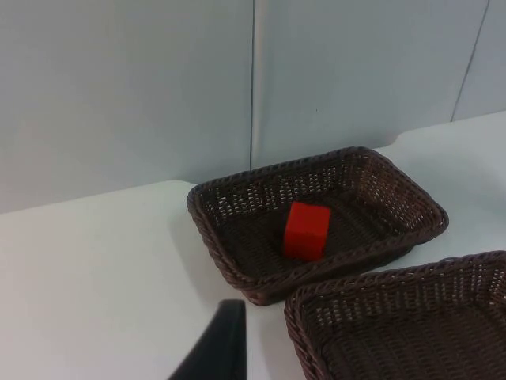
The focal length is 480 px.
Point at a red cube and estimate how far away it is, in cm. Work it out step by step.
Location: (306, 229)
Edge pixels: (301, 258), (311, 205)
Size in pixels = √((311 − 301)² + (258 − 205)²) = 54 px
Real size ≈ 6.6 cm
Distance = focal length × real size / size in pixels = 480 × 6.6 / 54 = 58.7 cm
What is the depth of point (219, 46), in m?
0.633
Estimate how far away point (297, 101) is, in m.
0.737
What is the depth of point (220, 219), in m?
0.638
